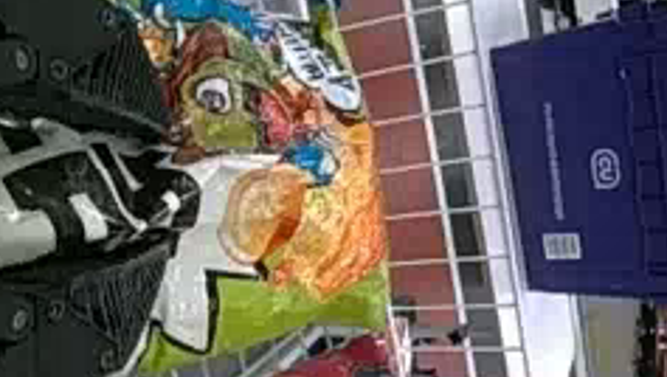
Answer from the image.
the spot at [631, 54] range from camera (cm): 100
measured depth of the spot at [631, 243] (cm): 108
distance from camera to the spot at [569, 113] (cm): 108
